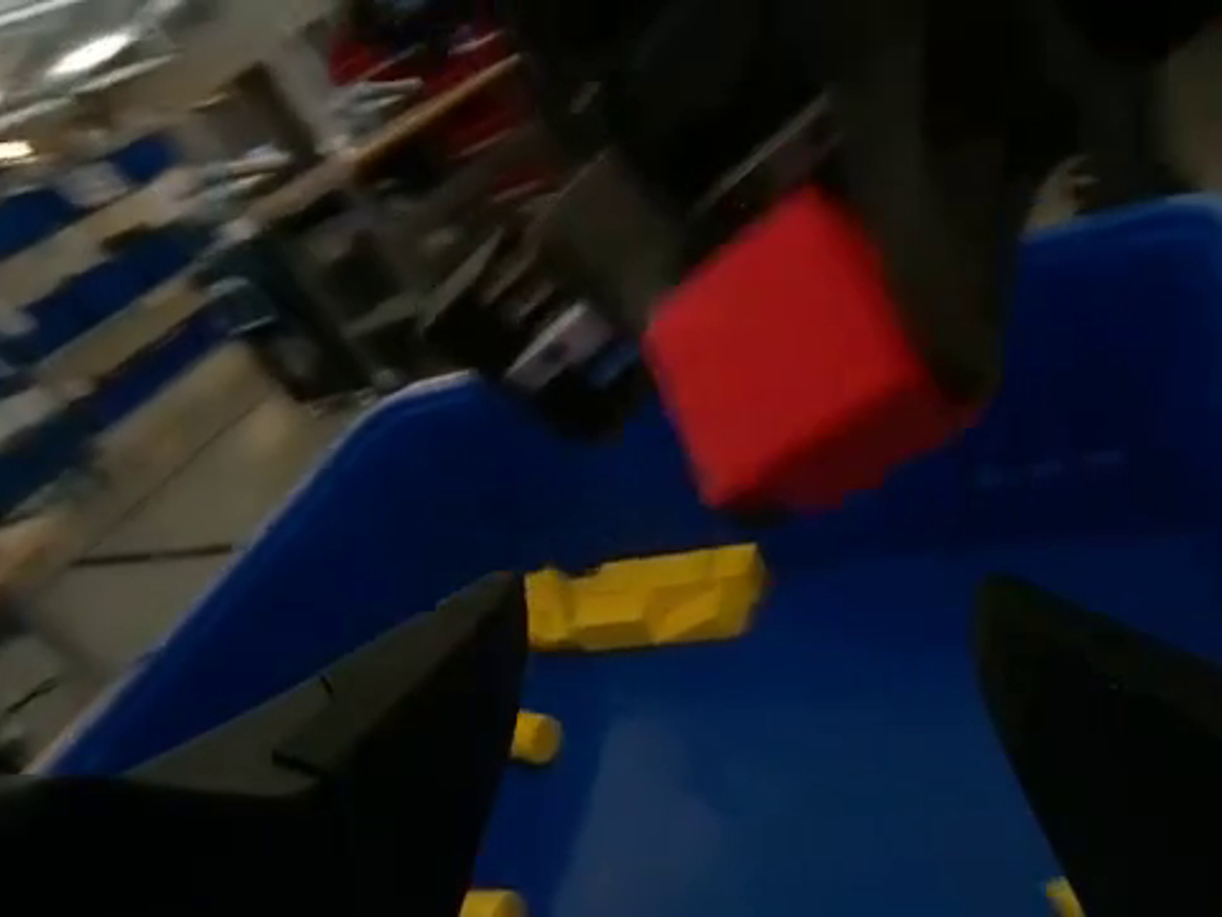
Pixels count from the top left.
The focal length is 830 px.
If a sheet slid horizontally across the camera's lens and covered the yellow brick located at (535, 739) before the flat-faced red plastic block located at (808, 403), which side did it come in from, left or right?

left

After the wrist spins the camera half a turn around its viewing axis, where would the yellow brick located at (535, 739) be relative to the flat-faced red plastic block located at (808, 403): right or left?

right

